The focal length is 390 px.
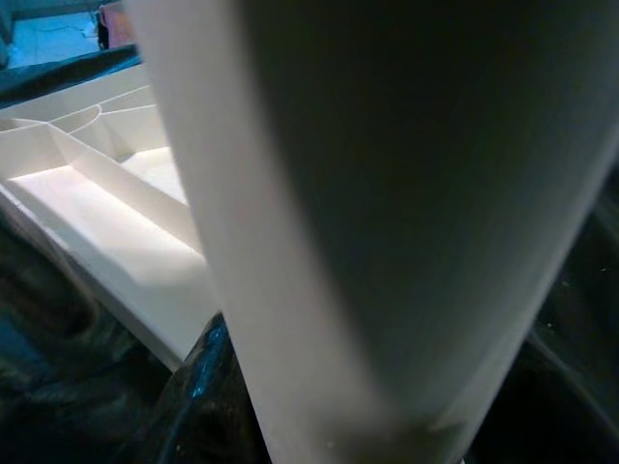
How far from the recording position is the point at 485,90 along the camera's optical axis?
52 millimetres

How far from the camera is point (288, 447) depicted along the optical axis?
6.2 centimetres

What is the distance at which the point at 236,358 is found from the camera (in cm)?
6.5

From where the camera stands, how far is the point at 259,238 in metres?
0.062

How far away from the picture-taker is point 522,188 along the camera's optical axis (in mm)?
70

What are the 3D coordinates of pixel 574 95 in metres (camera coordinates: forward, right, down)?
(0.067, 0.045, -0.023)

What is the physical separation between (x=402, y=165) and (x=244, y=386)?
42mm

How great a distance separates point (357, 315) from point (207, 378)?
0.083 ft

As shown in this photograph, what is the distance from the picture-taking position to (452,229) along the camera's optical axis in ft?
0.198

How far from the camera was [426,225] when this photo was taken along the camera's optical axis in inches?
2.30

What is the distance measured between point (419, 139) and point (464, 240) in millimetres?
20

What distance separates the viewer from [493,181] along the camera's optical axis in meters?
0.062

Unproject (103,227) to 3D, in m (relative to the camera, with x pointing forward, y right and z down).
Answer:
(0.194, -0.103, 0.001)

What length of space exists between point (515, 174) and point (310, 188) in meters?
0.036

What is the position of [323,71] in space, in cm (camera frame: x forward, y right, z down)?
(5.0, 0.2, -2.0)

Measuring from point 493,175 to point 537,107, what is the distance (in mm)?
12

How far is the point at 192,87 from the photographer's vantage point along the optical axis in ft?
0.194
